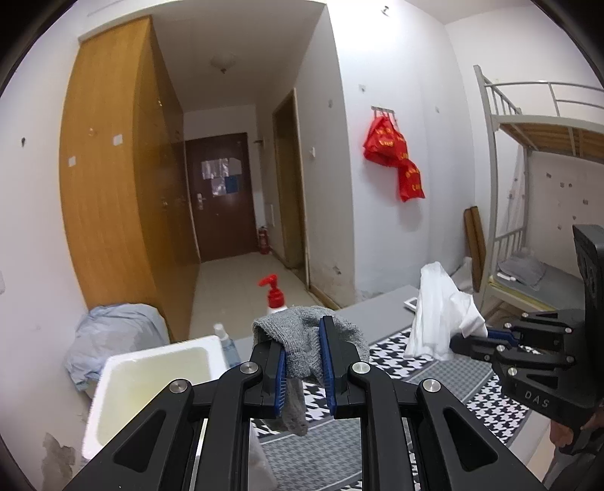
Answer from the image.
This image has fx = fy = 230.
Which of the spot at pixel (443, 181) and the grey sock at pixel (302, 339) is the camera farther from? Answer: the spot at pixel (443, 181)
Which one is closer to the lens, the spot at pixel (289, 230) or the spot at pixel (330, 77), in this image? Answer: the spot at pixel (330, 77)
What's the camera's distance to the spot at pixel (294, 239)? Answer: 2.95 meters
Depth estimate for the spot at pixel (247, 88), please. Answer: 2.49 meters
